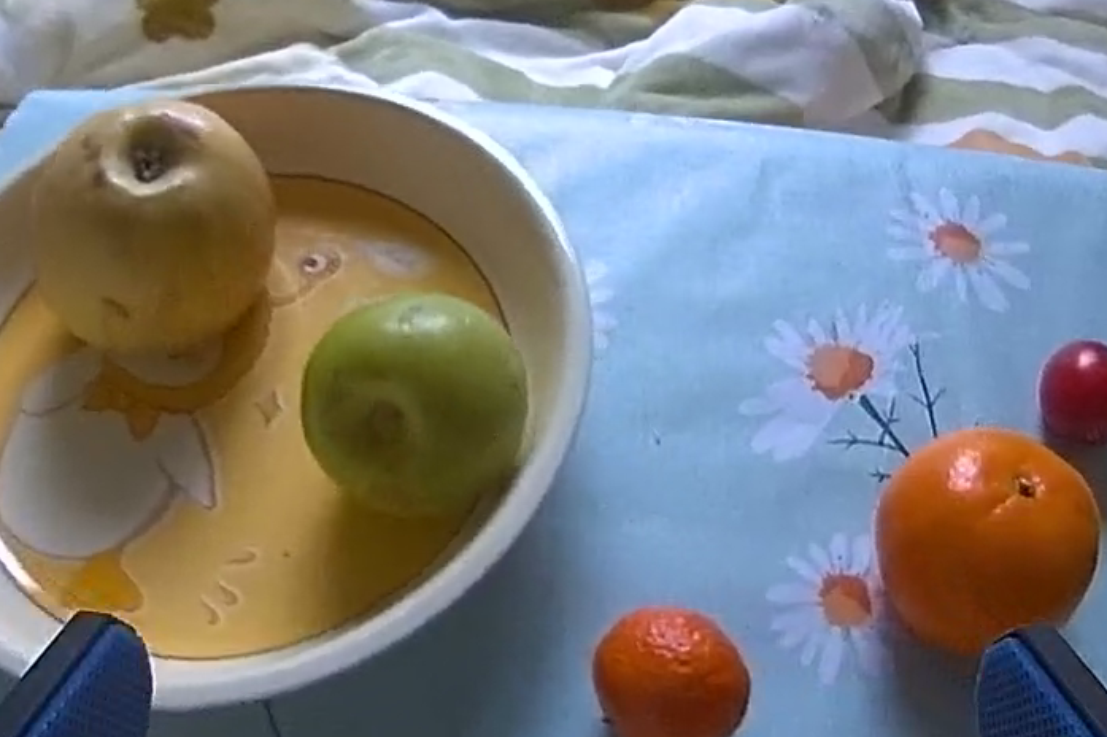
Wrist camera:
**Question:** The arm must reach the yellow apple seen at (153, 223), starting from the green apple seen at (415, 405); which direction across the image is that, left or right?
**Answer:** Left

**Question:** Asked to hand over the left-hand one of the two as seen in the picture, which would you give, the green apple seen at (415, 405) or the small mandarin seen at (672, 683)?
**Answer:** The green apple

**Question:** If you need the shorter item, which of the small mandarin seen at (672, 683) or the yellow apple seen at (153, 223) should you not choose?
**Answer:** The yellow apple

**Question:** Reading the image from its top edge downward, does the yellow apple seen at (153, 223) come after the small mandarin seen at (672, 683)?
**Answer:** No

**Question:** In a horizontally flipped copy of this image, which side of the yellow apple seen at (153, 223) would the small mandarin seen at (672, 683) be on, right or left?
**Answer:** Left

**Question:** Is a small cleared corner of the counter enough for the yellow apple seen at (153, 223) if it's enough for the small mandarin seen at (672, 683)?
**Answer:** No

